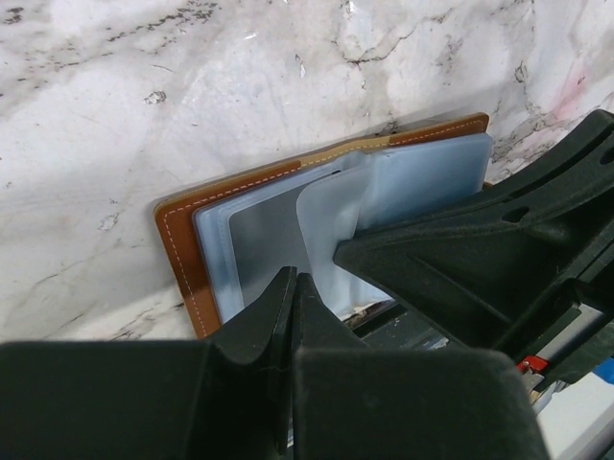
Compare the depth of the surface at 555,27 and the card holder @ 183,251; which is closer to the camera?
The card holder @ 183,251, I think.
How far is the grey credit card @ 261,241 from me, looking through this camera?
It's 15.4 cm away.
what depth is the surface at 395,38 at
Around 14.6 cm.
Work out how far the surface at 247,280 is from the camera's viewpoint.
The camera is 16.0 cm from the surface at 247,280.
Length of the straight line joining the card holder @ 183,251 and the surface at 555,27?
That's roughly 21.8 cm.
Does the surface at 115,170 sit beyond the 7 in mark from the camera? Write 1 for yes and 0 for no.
0
